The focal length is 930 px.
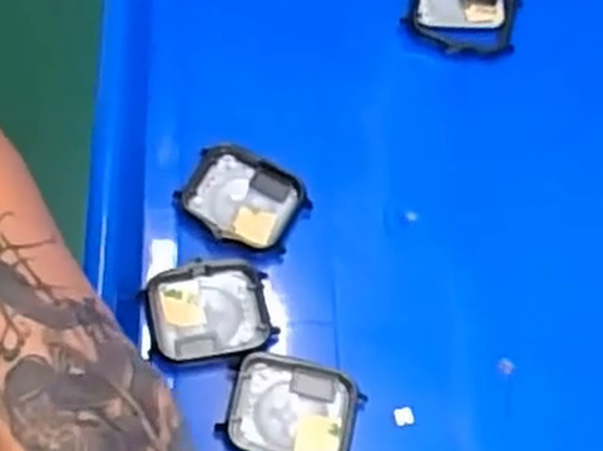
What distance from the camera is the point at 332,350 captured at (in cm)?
35.2

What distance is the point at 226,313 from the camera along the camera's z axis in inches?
13.91

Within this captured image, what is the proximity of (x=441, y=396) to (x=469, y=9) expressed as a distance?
0.567ft

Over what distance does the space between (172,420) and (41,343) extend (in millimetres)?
42

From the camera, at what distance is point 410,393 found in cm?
35.2

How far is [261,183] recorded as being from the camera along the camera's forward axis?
375 millimetres

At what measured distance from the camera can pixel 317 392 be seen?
13.41 inches

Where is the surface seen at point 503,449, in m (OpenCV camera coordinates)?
(0.072, 0.081, 0.352)

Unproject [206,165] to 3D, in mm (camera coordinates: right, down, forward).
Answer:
(-39, -24, 377)

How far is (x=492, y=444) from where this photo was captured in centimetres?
35.2

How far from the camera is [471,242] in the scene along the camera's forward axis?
395 mm

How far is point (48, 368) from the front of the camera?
0.243 metres

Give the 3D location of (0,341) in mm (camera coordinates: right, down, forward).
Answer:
(-83, 32, 248)

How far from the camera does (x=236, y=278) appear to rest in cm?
35.6
